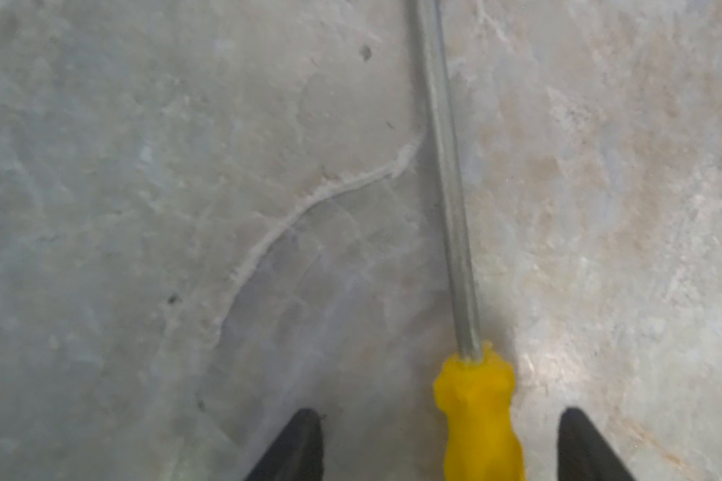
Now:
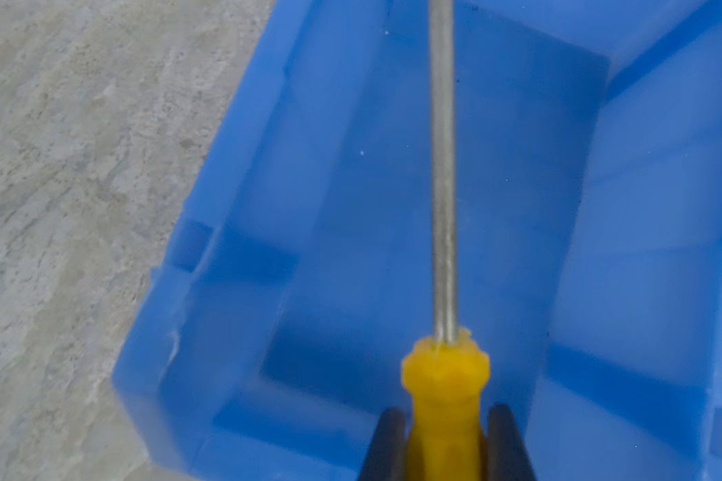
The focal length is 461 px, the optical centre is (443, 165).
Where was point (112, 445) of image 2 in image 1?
out of view
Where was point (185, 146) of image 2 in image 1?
out of view
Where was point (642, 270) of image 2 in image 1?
out of view
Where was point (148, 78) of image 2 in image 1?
out of view
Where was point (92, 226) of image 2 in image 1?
out of view
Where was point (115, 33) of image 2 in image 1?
out of view
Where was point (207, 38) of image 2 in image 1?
out of view
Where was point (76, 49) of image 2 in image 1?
out of view
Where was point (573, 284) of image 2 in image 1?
out of view
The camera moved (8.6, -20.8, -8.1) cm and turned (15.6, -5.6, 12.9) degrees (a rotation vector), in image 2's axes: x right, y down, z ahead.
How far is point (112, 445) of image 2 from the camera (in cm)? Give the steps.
Match in image 1: out of view, so can't triangulate
Estimated depth ≈ 19.5 cm
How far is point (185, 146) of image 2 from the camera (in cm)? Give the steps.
Match in image 1: out of view, so can't triangulate
Estimated depth ≈ 22.5 cm
